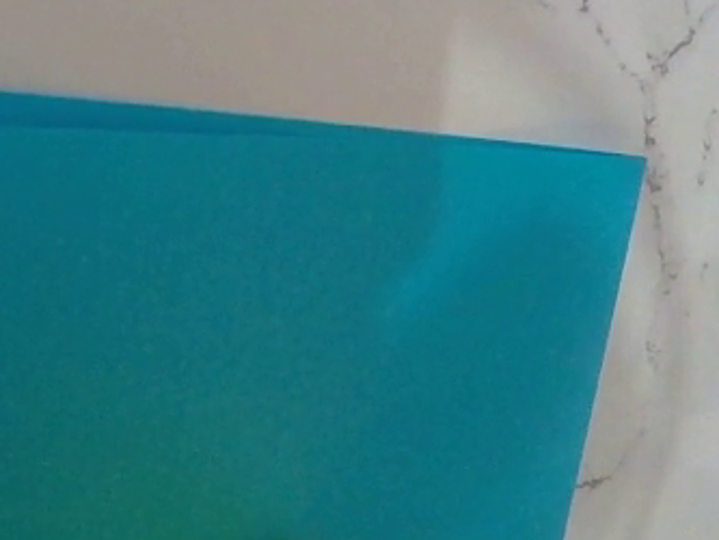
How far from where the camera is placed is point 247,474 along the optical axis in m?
0.08

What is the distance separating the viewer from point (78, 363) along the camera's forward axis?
0.07 m

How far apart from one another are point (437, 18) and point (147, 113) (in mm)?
33

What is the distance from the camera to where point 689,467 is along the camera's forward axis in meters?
0.16

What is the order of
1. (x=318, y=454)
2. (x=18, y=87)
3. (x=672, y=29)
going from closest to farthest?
(x=18, y=87)
(x=318, y=454)
(x=672, y=29)

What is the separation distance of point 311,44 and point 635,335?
77mm

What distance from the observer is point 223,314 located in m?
0.08

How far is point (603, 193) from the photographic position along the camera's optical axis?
111 millimetres

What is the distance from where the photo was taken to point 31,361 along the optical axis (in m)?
0.06

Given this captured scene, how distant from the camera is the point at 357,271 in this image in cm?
8.5

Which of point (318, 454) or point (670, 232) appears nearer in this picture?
point (318, 454)

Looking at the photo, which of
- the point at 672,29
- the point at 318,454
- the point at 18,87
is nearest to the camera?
the point at 18,87

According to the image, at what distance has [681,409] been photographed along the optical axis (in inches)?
5.82

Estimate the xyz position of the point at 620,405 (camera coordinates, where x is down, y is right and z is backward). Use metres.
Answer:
(0.021, 0.040, -0.132)

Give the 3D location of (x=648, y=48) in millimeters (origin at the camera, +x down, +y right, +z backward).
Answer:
(-28, 37, -113)

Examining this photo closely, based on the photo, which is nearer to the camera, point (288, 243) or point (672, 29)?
point (288, 243)

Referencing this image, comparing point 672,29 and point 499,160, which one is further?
point 672,29

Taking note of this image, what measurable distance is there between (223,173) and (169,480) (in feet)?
0.09

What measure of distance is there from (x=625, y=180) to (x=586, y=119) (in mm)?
11

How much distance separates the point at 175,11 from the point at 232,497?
4.5 centimetres

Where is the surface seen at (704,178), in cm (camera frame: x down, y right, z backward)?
(-1.4, 5.2, -13.3)

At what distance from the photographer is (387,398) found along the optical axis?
3.67 inches
